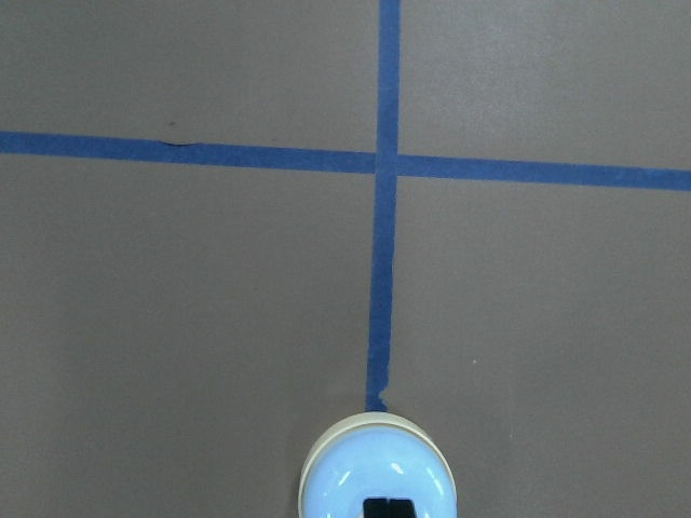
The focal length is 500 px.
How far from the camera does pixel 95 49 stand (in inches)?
8.91

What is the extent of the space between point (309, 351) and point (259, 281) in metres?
0.038

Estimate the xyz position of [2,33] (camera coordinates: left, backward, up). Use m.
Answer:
(0.157, -0.226, 0.102)

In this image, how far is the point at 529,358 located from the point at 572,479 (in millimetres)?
55

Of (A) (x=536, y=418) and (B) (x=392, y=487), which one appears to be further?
(A) (x=536, y=418)

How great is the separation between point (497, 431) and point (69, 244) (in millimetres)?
204

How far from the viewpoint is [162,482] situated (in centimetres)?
21.0

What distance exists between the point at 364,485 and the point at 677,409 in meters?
0.146

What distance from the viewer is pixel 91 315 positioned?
21.5cm

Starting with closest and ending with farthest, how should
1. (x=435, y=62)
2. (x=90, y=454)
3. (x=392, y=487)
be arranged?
(x=392, y=487) < (x=90, y=454) < (x=435, y=62)

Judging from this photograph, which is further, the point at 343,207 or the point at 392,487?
the point at 343,207

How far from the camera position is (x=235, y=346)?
217 millimetres

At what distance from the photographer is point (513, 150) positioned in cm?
22.8

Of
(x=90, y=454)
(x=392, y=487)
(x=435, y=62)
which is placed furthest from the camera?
(x=435, y=62)

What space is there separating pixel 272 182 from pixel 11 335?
0.130m

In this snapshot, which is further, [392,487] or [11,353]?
[11,353]

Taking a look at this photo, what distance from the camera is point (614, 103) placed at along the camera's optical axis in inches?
9.14

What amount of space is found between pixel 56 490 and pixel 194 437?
61 mm

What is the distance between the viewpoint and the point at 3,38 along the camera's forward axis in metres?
0.226

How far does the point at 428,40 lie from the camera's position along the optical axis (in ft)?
0.760

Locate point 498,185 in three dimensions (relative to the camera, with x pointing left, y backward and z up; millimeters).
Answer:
(-70, -227, 33)

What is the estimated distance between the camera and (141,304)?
8.53 inches

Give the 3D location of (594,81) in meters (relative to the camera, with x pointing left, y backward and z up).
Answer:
(-0.116, -0.233, 0.082)
